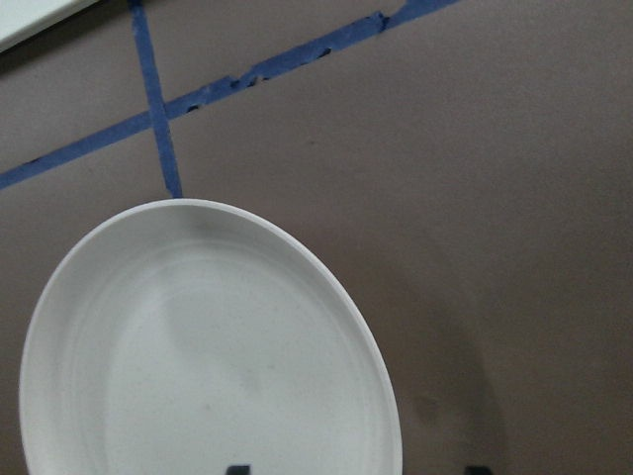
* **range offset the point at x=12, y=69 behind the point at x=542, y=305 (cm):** 10.2
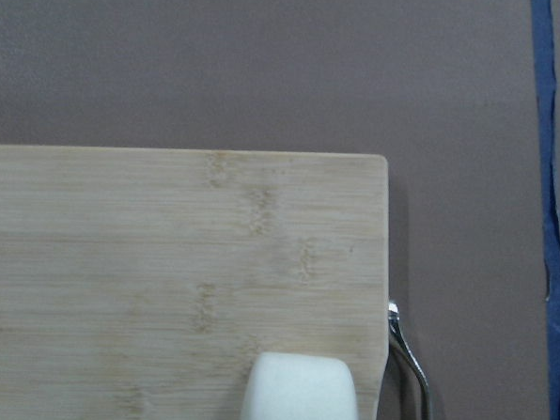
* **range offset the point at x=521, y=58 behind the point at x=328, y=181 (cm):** 2.7
